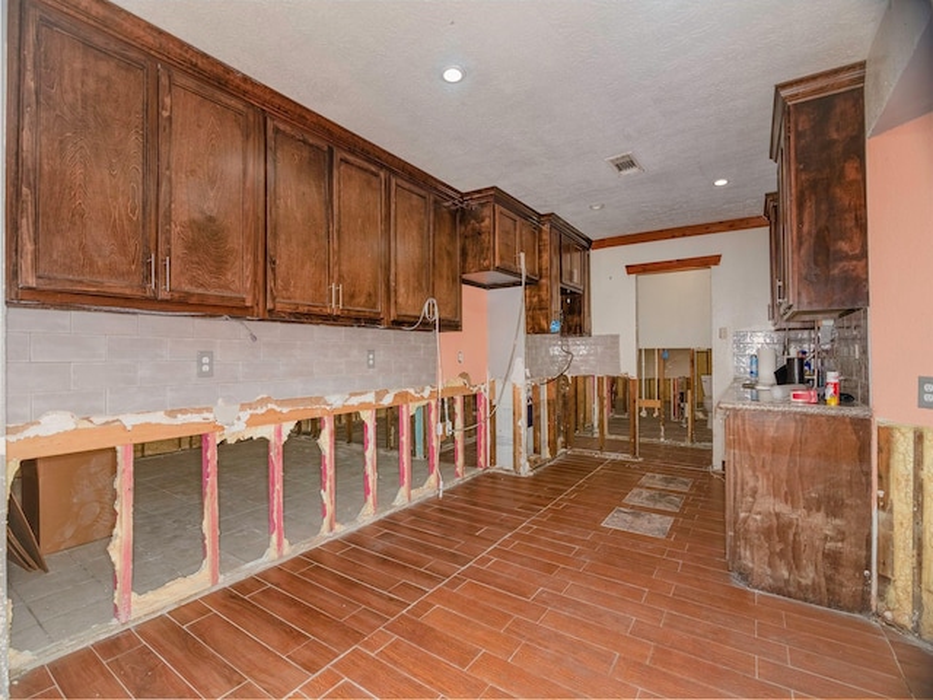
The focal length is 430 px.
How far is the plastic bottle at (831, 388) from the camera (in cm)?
231.4
